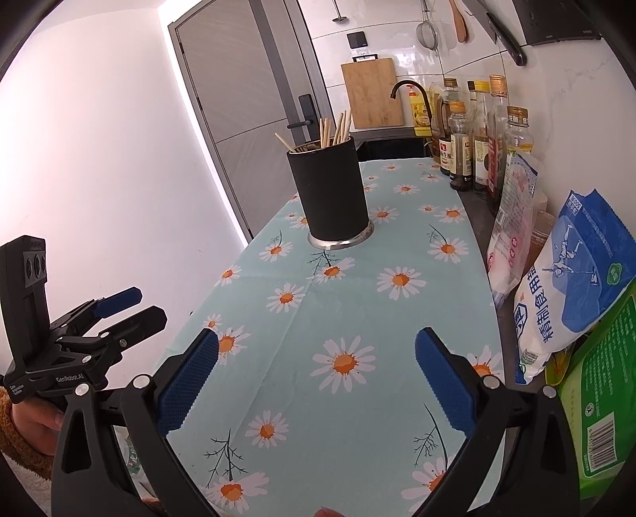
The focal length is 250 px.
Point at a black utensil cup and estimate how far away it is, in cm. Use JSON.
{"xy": [328, 176], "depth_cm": 33.3}
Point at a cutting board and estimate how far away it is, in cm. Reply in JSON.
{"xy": [369, 81], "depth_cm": 91.5}
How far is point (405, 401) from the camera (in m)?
0.182
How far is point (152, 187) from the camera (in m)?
1.188
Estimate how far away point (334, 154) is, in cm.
31.6
